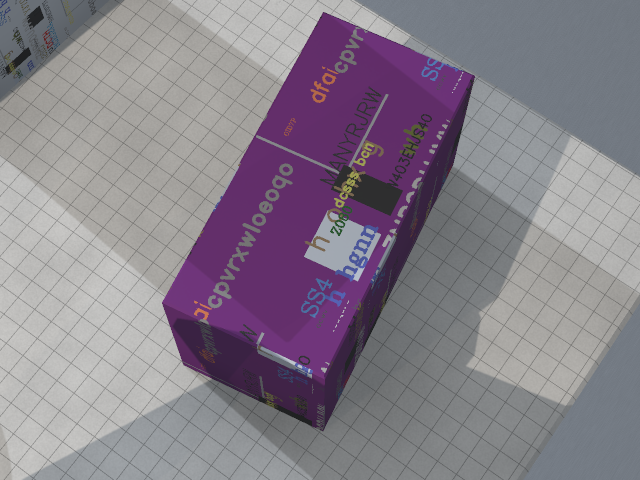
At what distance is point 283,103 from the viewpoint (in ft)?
1.470

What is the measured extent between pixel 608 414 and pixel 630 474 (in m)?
0.069

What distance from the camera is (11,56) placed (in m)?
0.519

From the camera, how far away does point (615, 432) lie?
4.635 ft

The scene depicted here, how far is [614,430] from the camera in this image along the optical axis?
1413 millimetres

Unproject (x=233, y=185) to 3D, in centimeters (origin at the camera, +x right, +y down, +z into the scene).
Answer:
(-2.9, -1.8, 43.7)

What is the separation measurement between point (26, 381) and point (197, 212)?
0.094 m

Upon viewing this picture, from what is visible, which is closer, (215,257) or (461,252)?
(215,257)

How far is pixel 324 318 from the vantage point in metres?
0.420

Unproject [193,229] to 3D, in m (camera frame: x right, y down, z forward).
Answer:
(-0.051, -0.004, 0.514)

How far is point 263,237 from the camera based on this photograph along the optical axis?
0.430 meters

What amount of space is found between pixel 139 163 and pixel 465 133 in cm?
13.4

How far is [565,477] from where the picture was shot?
4.575 feet

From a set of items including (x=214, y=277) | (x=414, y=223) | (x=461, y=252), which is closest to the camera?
(x=214, y=277)

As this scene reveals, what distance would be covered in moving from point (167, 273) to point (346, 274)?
0.107m

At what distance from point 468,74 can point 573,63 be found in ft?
3.823

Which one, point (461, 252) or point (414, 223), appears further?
point (461, 252)

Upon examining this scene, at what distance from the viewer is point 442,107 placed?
44.8 centimetres

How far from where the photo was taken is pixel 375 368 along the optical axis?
494 millimetres

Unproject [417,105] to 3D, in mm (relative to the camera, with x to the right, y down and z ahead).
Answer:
(34, -47, 448)

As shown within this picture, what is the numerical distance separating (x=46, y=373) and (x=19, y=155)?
9.3 centimetres

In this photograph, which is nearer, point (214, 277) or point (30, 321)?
point (214, 277)

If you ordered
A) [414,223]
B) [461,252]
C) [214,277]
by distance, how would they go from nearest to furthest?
1. [214,277]
2. [414,223]
3. [461,252]
